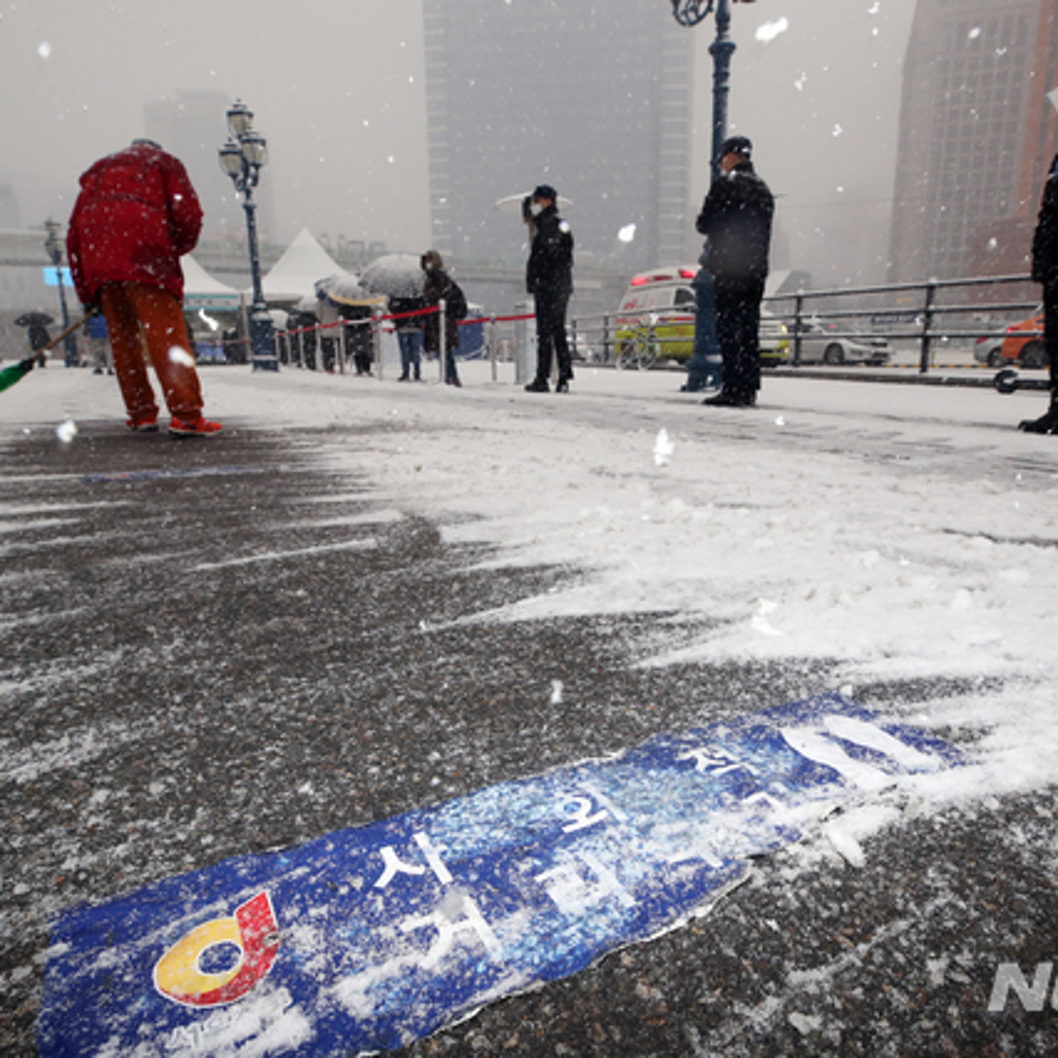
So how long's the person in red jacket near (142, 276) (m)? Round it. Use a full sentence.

The longest visible dimension of the person in red jacket near (142, 276) is 1.5 meters.

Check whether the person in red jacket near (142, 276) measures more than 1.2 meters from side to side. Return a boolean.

false

